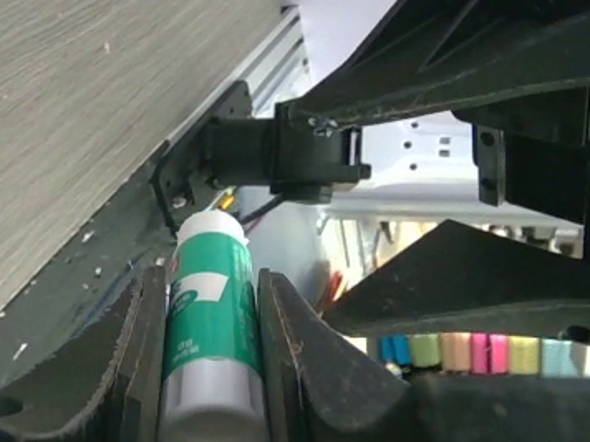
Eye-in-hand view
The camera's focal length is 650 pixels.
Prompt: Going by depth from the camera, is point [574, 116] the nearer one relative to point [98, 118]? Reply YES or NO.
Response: YES.

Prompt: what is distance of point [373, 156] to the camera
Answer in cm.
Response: 54.2 cm.

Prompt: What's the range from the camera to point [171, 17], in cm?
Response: 54.4 cm.

